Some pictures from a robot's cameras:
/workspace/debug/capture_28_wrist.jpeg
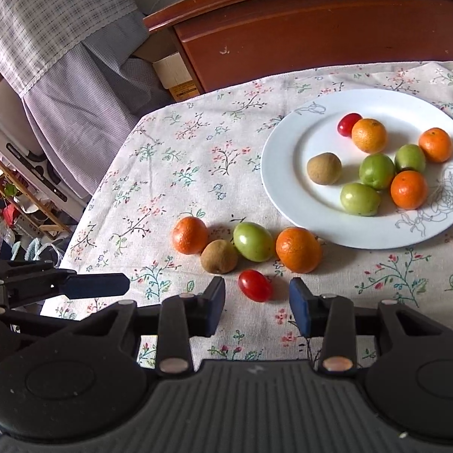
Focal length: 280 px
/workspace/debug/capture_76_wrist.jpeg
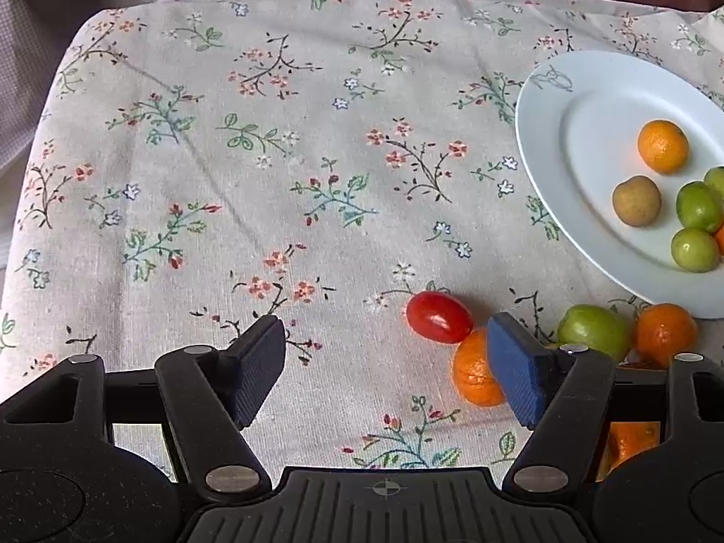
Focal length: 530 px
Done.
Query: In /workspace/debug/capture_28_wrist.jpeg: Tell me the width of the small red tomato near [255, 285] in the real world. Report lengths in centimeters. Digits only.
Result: 1.9
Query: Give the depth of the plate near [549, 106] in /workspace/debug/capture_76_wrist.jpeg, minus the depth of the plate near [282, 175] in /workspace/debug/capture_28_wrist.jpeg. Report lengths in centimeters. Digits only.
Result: 6.1
